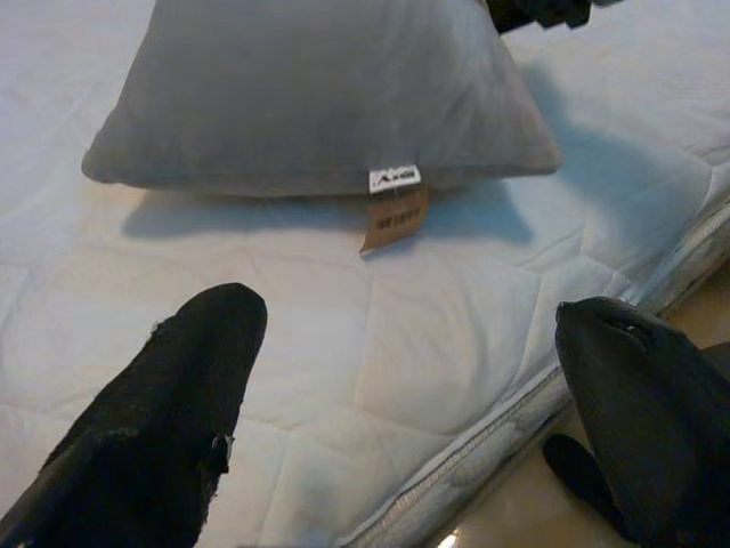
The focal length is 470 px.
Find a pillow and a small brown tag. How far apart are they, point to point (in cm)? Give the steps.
Pillow: at (321, 93), depth ≈ 24.3 cm
Small brown tag: at (394, 210), depth ≈ 28.5 cm
Offset in the image plane ≈ 6.8 cm
Depth offset = 28.5 − 24.3 = 4.2 cm
Total distance = √(offset in the image plane² + depth offset²) = √(6.8² + 4.2²) = 8.0 cm
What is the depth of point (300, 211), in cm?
32.4
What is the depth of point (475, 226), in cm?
31.8
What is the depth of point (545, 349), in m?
0.321
